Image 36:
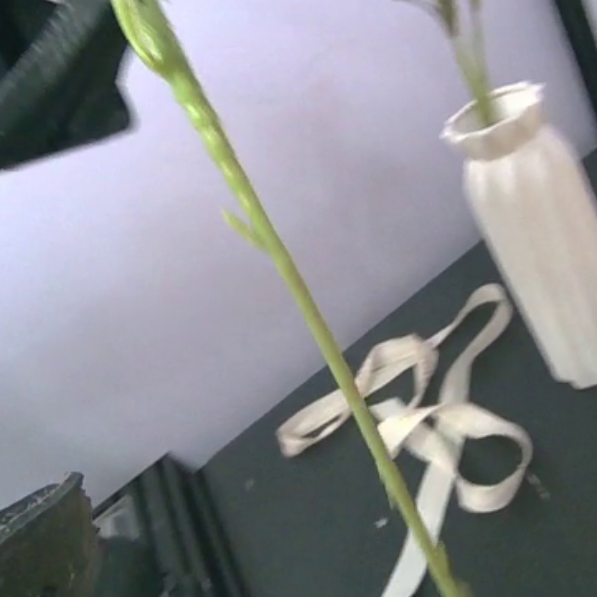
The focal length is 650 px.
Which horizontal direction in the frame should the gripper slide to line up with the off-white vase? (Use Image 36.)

right

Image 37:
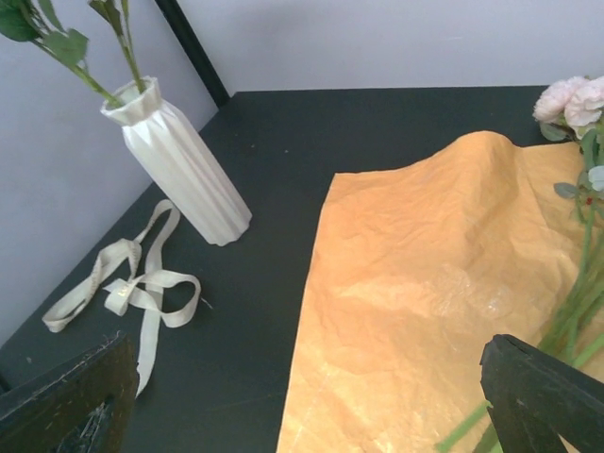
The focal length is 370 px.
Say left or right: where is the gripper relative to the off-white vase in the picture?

right

